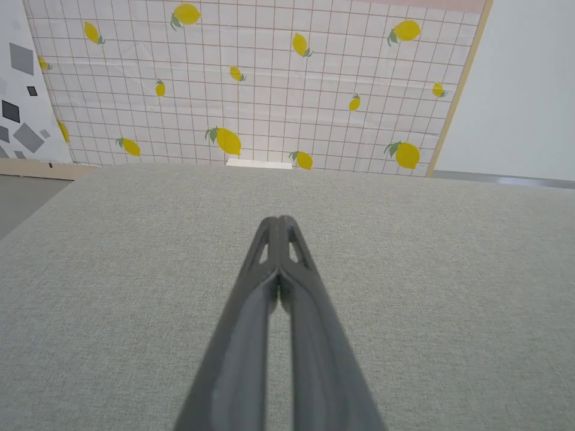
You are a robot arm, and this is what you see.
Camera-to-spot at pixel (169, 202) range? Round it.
35 cm
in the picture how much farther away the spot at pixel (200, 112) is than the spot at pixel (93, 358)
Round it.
68 cm
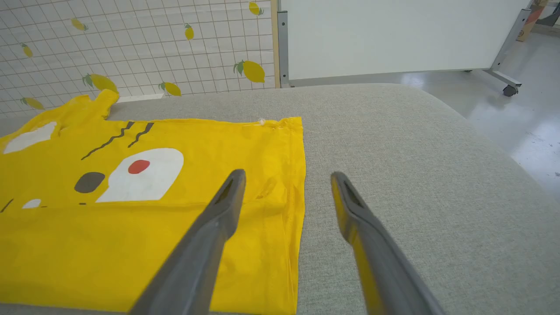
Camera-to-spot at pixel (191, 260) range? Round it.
6 cm
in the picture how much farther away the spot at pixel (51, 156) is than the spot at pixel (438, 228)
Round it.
7 cm
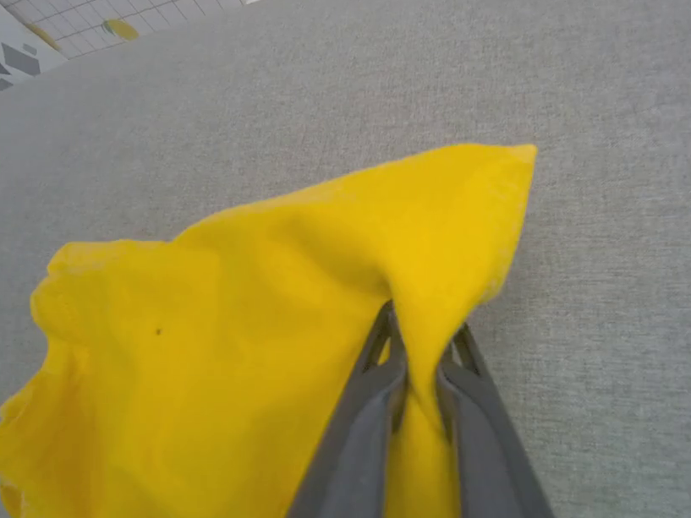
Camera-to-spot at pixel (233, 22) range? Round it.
35 cm
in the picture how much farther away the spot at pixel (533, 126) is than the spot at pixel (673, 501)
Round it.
7 cm
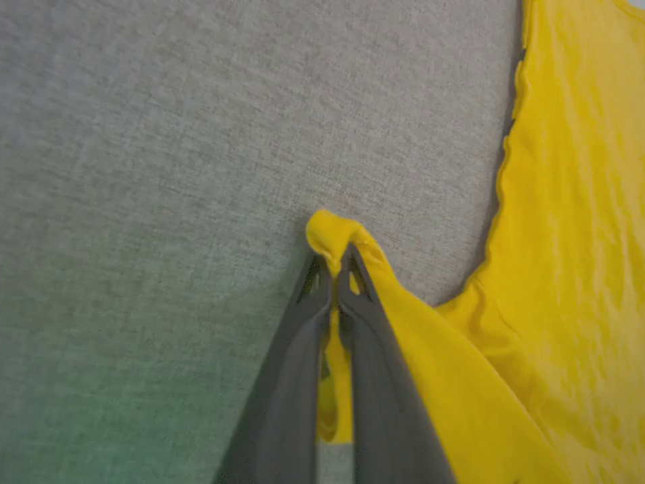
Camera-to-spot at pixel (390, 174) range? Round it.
12 cm
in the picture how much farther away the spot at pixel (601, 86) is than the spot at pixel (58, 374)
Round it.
11 cm
